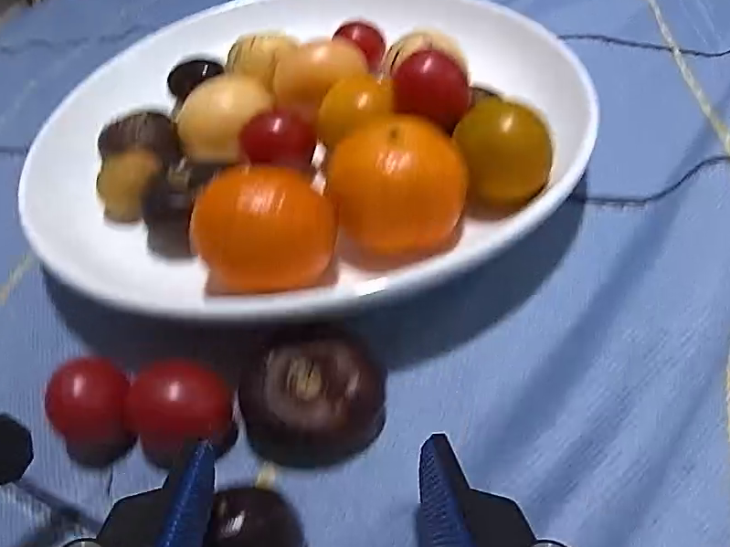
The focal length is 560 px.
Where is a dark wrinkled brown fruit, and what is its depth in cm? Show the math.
Location: (312, 395)
Opposite edges: (238, 396), (385, 396)
Size in the image = 385 - 238 = 147 px
Real size: about 4.1 cm
Distance from the camera = focal length * real size / size in the image = 560 * 4.1 / 147 = 15.6 cm
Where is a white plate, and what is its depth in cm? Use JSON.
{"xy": [515, 57], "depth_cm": 24.5}
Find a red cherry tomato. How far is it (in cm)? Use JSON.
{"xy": [429, 87], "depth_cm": 18.6}
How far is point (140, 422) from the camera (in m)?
0.154
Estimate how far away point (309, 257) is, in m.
0.166
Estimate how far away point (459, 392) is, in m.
0.164
